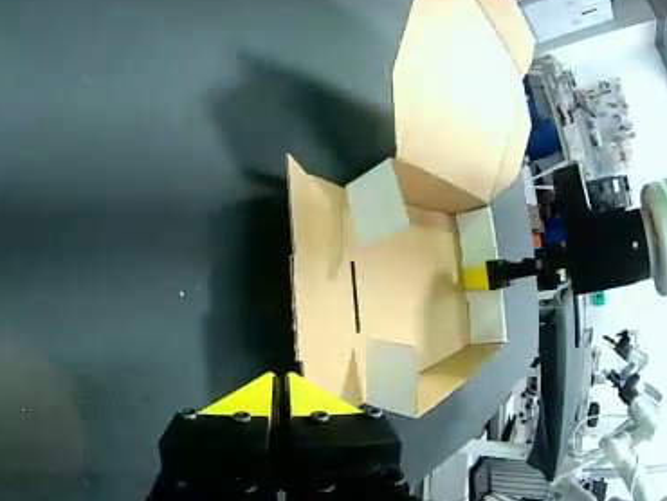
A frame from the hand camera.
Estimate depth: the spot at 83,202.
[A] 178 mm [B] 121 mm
B

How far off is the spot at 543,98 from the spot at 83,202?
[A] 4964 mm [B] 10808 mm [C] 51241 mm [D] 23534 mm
A

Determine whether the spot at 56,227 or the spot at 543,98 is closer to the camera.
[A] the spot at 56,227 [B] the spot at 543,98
A

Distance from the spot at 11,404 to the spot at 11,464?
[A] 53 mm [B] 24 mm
B

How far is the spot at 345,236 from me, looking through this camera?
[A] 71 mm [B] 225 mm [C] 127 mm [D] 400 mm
B

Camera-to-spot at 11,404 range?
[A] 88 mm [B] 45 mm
A

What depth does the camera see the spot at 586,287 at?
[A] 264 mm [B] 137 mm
A

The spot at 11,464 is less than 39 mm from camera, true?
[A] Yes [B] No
B

